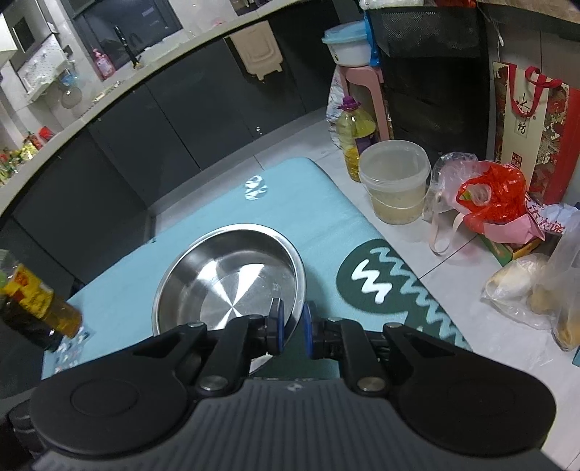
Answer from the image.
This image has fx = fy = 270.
Query: Is the spot at (492, 67) more remote from the camera than the spot at (407, 154)?
Result: no
Query: I'm wondering how far the spot at (381, 464) is from the spot at (290, 150).
Result: roughly 139.3 centimeters
Query: How do the spot at (160, 96) and the spot at (376, 343) compare, which is closer to the camera?
Result: the spot at (376, 343)
Query: Hey, which is nearer the camera, the spot at (381, 464) or the spot at (214, 175)?
Result: the spot at (381, 464)
Query: how far away is the spot at (290, 150) from the camera in this shot
Result: roughly 133.0 centimeters
